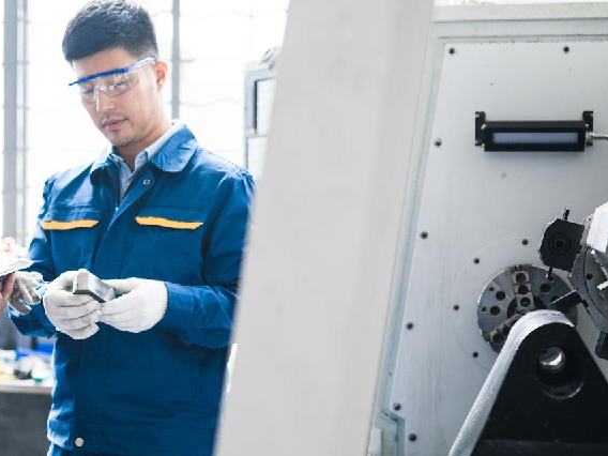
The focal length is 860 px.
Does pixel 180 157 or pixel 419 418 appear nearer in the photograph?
pixel 180 157

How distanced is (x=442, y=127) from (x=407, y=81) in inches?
70.2

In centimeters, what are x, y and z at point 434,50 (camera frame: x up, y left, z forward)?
(44, -31, 220)

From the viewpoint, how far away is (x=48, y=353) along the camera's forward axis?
405cm

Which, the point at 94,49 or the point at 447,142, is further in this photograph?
the point at 447,142

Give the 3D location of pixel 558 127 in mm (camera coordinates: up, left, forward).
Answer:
(237, -591, 2160)

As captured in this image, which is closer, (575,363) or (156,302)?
(575,363)

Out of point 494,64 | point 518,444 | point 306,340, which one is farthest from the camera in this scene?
point 494,64

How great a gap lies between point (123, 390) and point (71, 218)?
0.40 metres

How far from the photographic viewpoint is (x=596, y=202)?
2207mm

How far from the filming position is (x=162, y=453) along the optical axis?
166cm

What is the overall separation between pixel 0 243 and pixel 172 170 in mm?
3284

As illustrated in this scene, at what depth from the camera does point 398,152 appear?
1.50 ft

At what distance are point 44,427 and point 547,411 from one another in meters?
2.91

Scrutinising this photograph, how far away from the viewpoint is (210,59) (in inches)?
189

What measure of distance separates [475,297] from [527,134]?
41cm

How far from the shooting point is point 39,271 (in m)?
1.90

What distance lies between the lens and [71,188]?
6.10 feet

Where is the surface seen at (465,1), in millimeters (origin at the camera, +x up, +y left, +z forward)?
(583, -407, 2315)

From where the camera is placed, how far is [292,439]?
43 cm

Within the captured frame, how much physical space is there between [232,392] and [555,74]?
1.91 metres

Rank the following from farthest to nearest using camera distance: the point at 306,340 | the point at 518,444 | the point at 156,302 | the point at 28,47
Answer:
1. the point at 28,47
2. the point at 156,302
3. the point at 518,444
4. the point at 306,340

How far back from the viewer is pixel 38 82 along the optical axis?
4.88m
